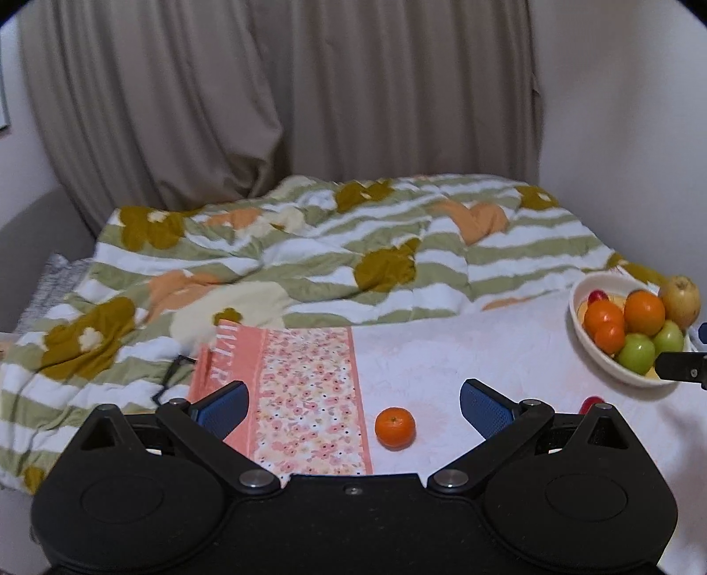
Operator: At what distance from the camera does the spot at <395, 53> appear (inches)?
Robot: Around 39.1 in.
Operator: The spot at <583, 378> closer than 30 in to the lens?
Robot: Yes.
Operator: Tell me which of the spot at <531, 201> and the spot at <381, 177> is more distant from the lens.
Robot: The spot at <381, 177>.
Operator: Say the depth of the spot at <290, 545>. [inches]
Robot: Around 1.7 in.
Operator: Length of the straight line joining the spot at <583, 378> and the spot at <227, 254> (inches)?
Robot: Around 34.5 in.
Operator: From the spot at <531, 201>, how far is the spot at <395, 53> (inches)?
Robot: Around 30.3 in.
